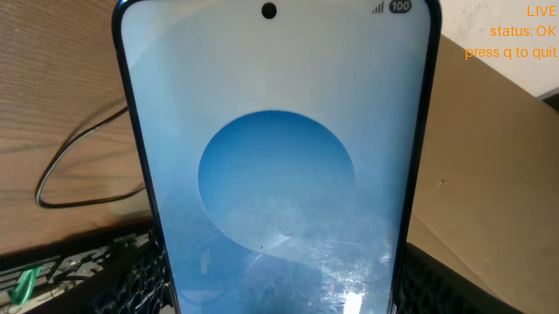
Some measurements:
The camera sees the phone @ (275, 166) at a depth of eight centimetres.
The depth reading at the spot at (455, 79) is seventy-six centimetres.
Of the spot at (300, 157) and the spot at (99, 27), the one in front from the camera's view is the spot at (300, 157).
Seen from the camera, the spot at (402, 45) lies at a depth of seven centimetres.
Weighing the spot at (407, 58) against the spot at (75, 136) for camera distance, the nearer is the spot at (407, 58).
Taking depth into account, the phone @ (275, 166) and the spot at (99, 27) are twenty-five centimetres apart.
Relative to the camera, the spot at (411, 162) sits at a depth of eight centimetres.
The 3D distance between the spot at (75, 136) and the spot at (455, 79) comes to eighty-five centimetres.
